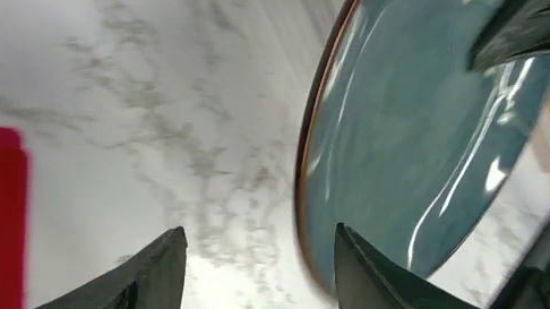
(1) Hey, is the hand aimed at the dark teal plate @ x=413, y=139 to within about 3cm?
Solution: no
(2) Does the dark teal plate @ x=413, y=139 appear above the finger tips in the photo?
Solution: yes
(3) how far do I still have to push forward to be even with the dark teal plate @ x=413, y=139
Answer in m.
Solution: 0.060m
